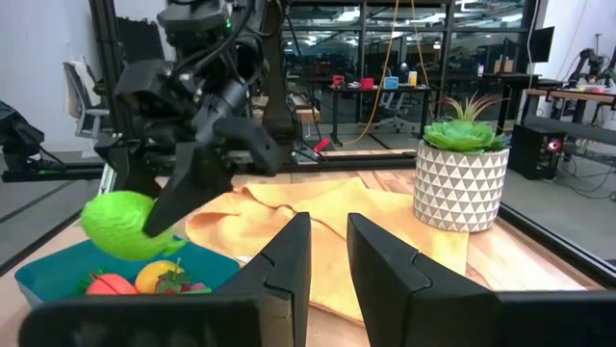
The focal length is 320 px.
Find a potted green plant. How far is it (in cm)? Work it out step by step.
Location: (463, 153)
Edges: (418, 155), (506, 167)
Span in pixels = √((506 - 418)² + (167 - 155)²) = 89 px
Real span ≈ 12.5 cm
Distance from the camera = focal length · real span / span in pixels = 320 · 12.5 / 89 = 44.9 cm
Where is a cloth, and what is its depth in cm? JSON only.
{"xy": [234, 226], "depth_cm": 48.1}
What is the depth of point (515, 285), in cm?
36.7
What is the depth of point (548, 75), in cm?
365.2
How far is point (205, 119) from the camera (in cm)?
27.2
